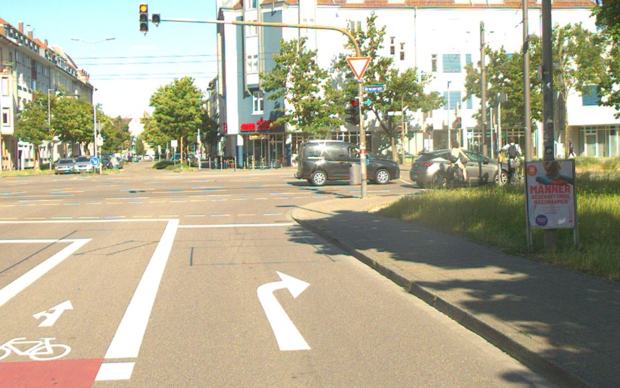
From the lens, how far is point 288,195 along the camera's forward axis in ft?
98.5

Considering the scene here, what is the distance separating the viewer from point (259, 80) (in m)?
75.3

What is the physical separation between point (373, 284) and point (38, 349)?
4.43 m

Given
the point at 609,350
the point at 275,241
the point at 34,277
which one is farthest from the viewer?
the point at 275,241

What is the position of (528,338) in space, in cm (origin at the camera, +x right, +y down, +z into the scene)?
(172, 108, 666)

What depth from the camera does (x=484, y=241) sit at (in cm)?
1309

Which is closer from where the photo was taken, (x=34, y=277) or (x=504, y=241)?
(x=34, y=277)

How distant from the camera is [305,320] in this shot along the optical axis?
8.17 metres

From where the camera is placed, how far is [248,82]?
75.9 meters

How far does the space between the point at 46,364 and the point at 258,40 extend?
70.2m

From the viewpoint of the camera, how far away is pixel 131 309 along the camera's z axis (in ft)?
28.8

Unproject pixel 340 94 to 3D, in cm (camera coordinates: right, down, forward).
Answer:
(234, -738, 6583)

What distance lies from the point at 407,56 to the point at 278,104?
13188mm

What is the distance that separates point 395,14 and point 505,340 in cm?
7302

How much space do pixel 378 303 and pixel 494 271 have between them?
5.81 ft

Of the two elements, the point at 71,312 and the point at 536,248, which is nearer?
the point at 71,312

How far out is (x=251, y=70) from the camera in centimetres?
7563

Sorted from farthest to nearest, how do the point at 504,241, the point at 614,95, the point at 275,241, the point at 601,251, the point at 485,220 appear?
the point at 614,95 > the point at 275,241 > the point at 485,220 > the point at 504,241 > the point at 601,251

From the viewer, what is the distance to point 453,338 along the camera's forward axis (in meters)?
7.32

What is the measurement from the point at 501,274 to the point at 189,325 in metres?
3.74

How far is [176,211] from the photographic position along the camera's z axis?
24.4 m

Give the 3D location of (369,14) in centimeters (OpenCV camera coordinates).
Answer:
(542, -1571, 7739)

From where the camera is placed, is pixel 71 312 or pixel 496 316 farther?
pixel 71 312
